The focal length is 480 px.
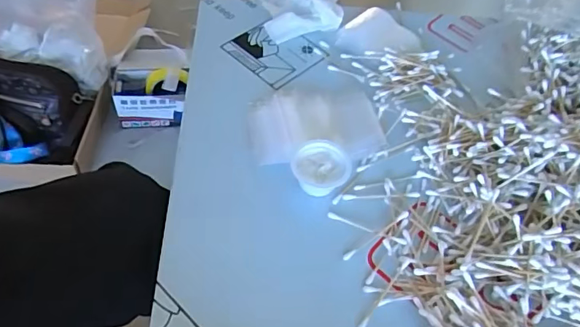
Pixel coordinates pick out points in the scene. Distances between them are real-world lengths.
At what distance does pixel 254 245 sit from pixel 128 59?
2.571 feet

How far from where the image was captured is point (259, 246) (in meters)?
0.413

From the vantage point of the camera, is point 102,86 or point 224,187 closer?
point 224,187

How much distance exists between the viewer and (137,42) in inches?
43.14

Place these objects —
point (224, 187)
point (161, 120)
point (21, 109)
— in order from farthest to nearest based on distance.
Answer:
point (161, 120), point (21, 109), point (224, 187)

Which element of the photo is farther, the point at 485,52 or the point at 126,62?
the point at 126,62

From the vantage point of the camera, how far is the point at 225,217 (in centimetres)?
42.2

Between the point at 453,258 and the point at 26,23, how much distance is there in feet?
2.954

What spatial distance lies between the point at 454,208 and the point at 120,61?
0.848 m

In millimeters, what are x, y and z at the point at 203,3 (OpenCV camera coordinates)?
(-108, -199, 592)

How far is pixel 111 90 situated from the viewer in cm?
98.1

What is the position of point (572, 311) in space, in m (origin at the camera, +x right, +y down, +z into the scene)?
(0.224, 0.117, 0.376)

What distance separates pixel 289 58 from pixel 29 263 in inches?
13.23

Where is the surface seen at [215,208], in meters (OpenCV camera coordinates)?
(-0.067, 0.040, 0.427)

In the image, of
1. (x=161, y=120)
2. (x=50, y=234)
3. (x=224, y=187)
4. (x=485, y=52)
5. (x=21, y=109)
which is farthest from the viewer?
(x=161, y=120)

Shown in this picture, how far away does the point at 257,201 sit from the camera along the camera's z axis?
1.408 ft

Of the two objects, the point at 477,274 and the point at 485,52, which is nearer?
the point at 477,274

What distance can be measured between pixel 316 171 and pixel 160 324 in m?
0.184

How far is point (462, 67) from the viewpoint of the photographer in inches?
22.20

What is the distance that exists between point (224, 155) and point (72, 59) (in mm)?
626

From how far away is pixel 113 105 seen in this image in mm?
995

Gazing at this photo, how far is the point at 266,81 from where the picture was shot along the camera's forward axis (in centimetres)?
52.6

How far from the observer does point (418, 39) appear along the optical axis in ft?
1.951
